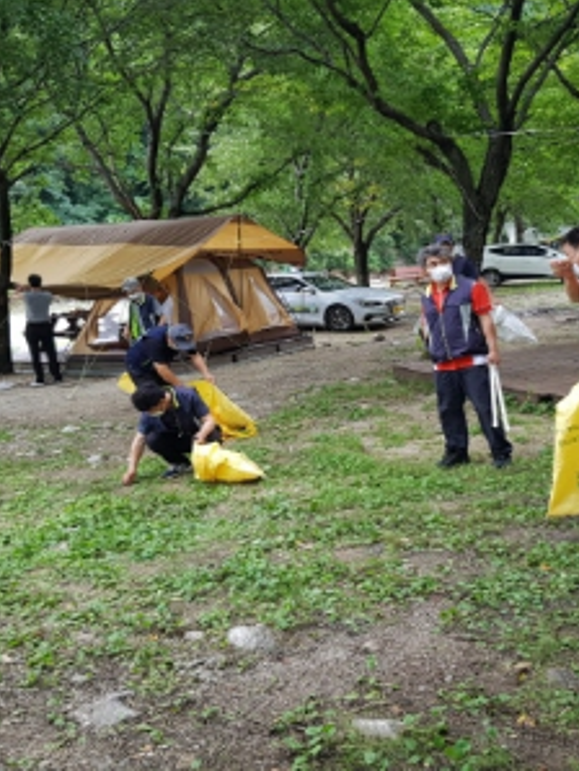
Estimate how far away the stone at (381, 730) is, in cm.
349.2
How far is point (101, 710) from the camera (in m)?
3.76
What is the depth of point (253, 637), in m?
4.37
